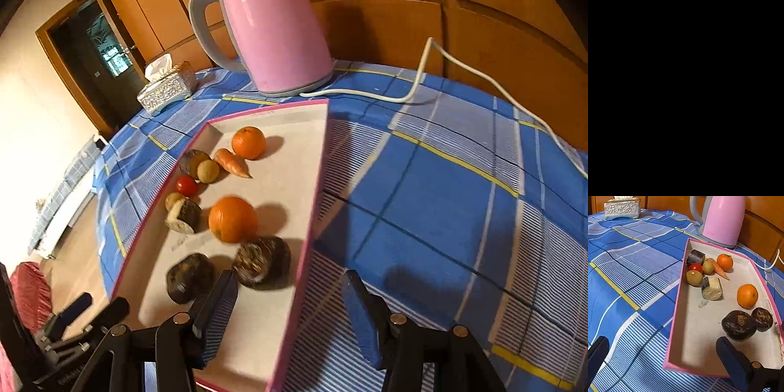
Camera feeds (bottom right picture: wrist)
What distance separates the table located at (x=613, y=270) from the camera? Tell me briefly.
Roughly 205 mm.

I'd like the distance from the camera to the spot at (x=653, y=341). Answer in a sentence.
That's 143 mm.

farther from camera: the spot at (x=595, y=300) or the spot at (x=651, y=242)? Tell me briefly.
the spot at (x=651, y=242)

